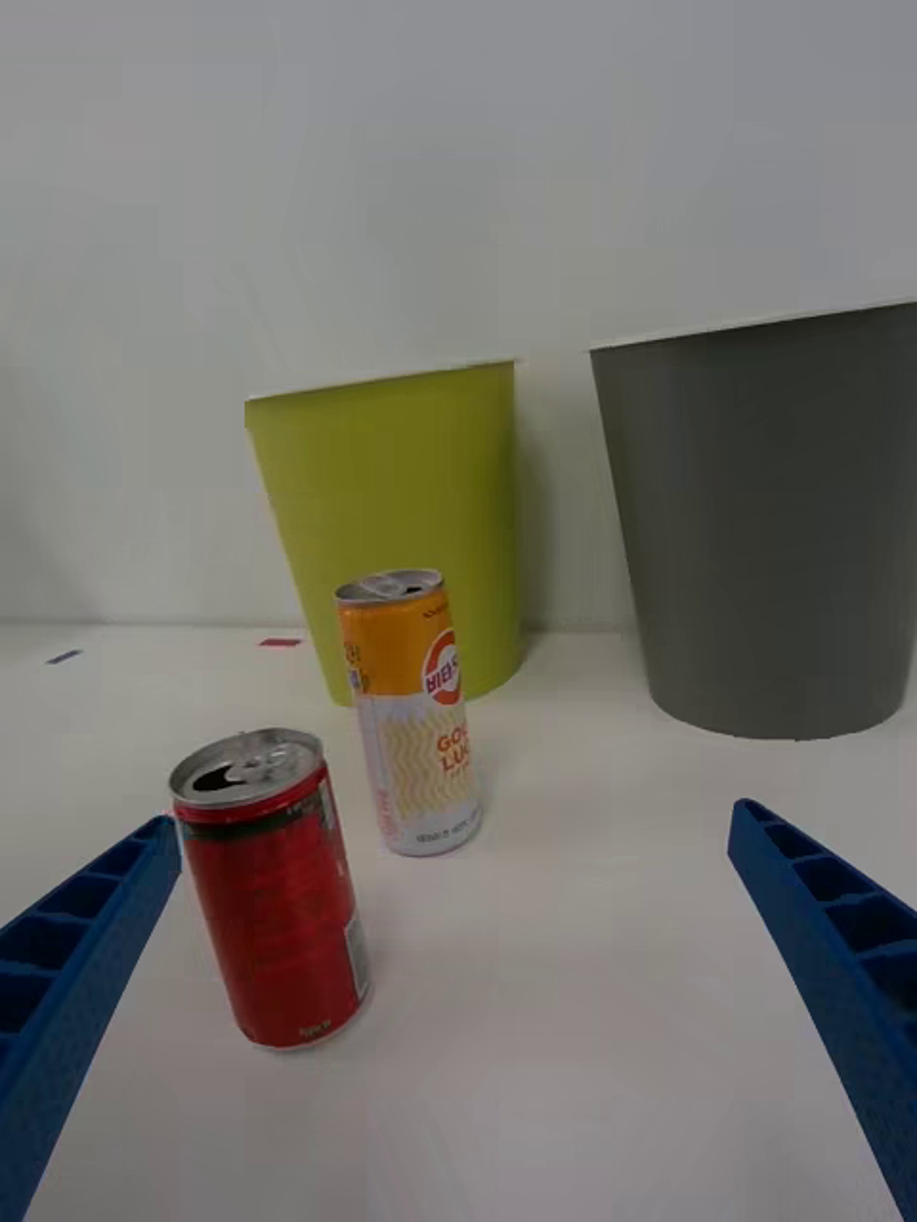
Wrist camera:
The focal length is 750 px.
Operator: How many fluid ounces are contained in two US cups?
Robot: 16 fluid ounces
Operator: Could a parallel gripper set to 1 inch close around the red can near (x=274, y=888)?
Robot: Nope
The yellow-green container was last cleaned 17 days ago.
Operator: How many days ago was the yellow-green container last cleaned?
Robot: 17 days
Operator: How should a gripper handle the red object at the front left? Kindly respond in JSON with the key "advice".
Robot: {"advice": "Grip the sides gently to avoid denting the thin metal, and keep it upright in case liquid remains inside."}
Operator: dist the gray bin near (x=767, y=526) to the light green bin near (x=396, y=512)? Tell me briefly.
Robot: It comes to 8.7 inches.
Operator: Roughly how long would you say the red can near (x=274, y=888) is? Tell me briefly.
Robot: Probably 4.5 inches.
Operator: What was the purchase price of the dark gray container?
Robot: The photo cannot tell.
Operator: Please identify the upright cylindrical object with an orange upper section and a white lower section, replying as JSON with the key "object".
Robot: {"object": "beverage can"}
